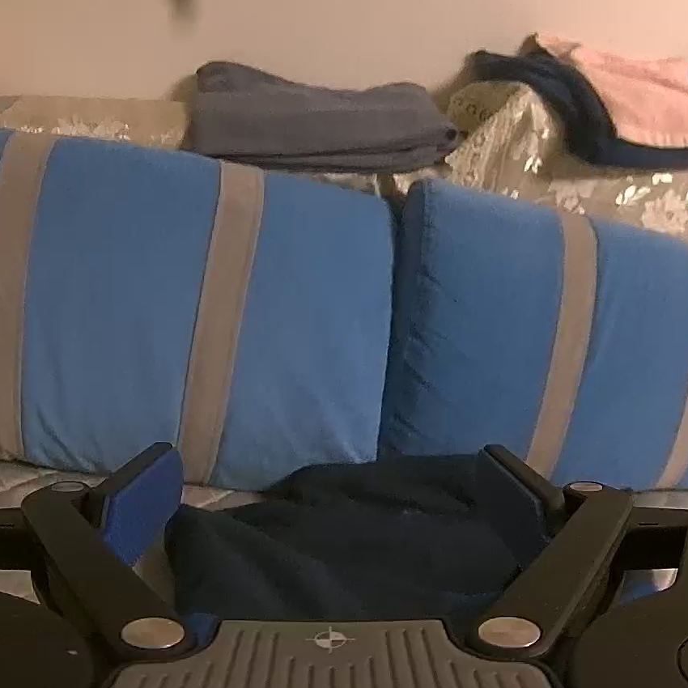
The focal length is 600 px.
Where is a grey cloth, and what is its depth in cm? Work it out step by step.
Position in the image: (261, 119)
Edges: (191, 109), (459, 140)
Apparent size = sqrt((459 - 191)^2 + (140 - 109)^2) = 270 px
Actual size ≈ 31.1 cm
Depth = focal length * actual size / apparent size = 600 * 31.1 / 270 = 69.1 cm
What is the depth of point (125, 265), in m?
0.501
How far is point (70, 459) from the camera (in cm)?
53.5
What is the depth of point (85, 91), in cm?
74.6
